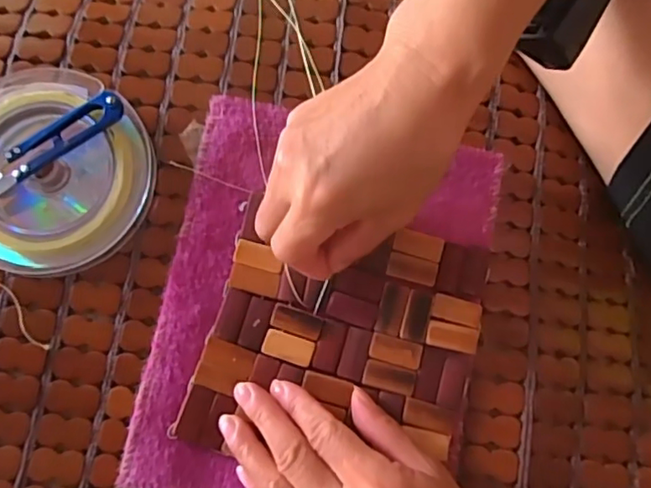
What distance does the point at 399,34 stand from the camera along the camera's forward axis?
0.826 feet

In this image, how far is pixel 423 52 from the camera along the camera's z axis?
24.2cm

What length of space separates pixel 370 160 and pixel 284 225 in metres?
0.052

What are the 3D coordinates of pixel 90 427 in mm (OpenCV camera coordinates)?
(-129, 100, 308)

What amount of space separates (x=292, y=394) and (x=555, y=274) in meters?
0.174

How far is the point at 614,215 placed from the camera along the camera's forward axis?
0.367m

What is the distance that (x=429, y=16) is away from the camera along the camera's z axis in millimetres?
240

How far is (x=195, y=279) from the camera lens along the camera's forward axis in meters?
0.319

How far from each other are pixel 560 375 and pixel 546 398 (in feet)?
0.053

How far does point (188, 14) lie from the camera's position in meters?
0.360

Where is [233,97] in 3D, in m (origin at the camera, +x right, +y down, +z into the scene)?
(-0.054, -0.086, 0.337)

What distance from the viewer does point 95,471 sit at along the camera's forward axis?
0.993 ft

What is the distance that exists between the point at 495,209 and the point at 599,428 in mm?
135

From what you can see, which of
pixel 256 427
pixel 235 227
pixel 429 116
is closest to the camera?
pixel 429 116

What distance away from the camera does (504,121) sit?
0.357 metres

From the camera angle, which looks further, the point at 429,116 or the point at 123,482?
the point at 123,482

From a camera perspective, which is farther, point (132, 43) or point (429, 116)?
point (132, 43)

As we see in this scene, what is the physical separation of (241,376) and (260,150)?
0.422 feet

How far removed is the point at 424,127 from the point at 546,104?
0.158 meters

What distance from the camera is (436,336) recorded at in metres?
0.320

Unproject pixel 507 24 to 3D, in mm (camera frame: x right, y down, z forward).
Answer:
(73, -88, 233)

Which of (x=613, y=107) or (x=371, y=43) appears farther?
(x=371, y=43)

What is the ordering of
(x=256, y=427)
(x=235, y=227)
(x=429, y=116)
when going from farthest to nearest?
1. (x=235, y=227)
2. (x=256, y=427)
3. (x=429, y=116)
